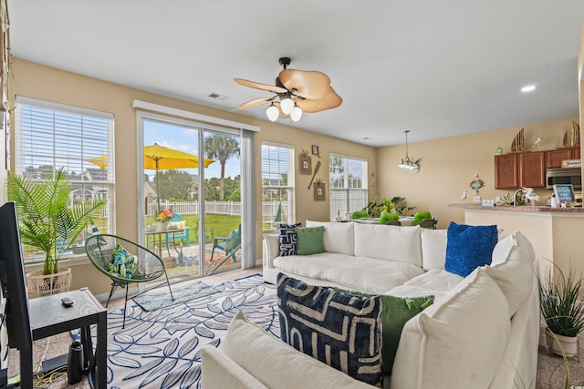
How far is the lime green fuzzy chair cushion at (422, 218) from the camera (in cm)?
500.0
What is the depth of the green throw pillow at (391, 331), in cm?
97.6
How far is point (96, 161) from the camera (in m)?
3.410
